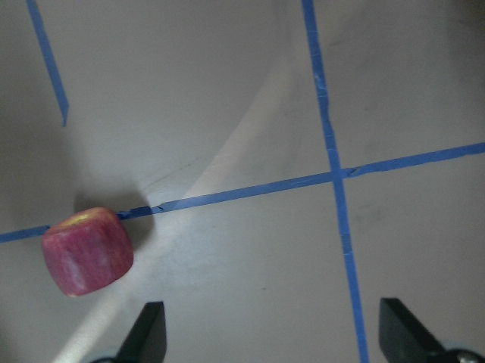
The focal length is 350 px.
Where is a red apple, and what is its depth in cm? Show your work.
Location: (88, 249)
Edges: (70, 217), (105, 286)
Size in pixels = √((105 - 70)² + (286 - 217)²) = 77 px
True size ≈ 7.1 cm
Distance from the camera = focal length · true size / size in pixels = 350 · 7.1 / 77 = 32.3 cm
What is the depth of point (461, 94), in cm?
31.7
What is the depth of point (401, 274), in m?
0.365
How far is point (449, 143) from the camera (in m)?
0.329
